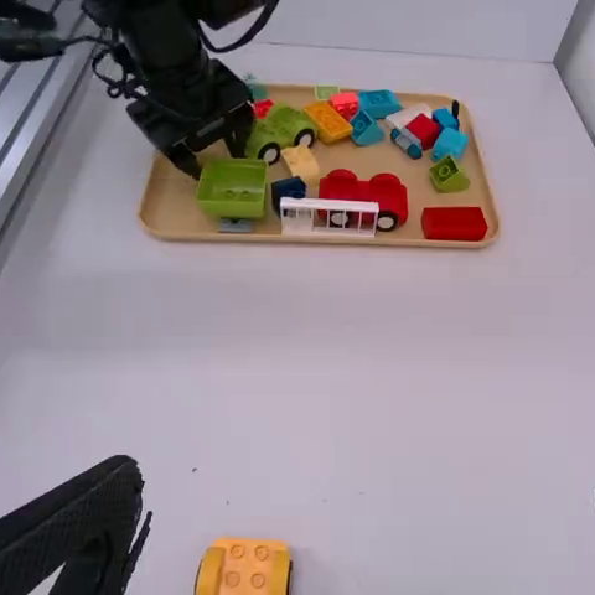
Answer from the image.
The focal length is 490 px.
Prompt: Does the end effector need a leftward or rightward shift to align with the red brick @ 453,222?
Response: right

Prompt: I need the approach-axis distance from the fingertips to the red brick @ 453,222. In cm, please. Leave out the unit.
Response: 42.7

